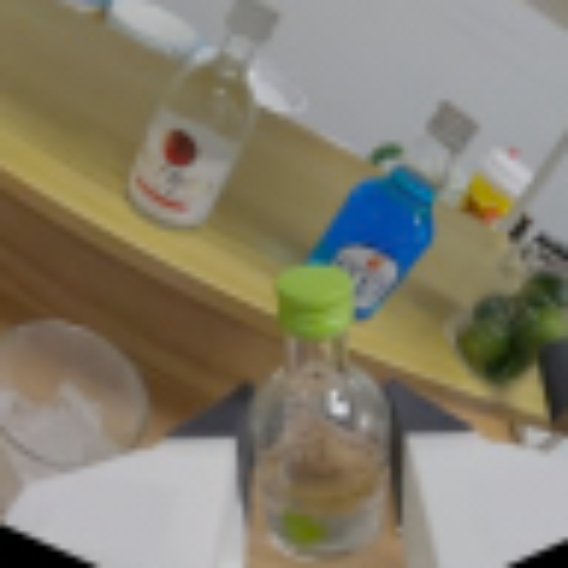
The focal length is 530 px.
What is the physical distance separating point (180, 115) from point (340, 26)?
1.827 m

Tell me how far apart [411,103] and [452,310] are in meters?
1.836

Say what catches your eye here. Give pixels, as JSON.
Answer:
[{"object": "empty glass cup", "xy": [56, 405]}]

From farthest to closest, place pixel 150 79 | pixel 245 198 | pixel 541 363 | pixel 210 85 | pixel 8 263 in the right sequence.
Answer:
pixel 8 263
pixel 150 79
pixel 245 198
pixel 541 363
pixel 210 85

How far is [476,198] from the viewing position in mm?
642

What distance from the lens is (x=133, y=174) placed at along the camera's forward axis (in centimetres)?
20.8

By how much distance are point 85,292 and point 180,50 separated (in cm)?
33.4

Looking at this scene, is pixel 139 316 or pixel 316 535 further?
pixel 139 316

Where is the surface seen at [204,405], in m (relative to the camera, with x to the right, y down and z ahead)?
(-0.055, 0.087, 0.355)

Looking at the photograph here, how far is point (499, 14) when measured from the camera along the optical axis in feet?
5.377

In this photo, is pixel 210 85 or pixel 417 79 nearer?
pixel 210 85

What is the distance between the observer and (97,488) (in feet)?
0.276

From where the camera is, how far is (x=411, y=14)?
169.3cm

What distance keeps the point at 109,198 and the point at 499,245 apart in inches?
11.45

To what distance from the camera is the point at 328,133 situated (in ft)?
6.677

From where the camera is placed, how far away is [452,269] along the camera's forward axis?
308mm

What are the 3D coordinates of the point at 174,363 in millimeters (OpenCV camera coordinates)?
(-78, 60, 367)

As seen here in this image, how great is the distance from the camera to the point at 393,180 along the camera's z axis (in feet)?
0.655
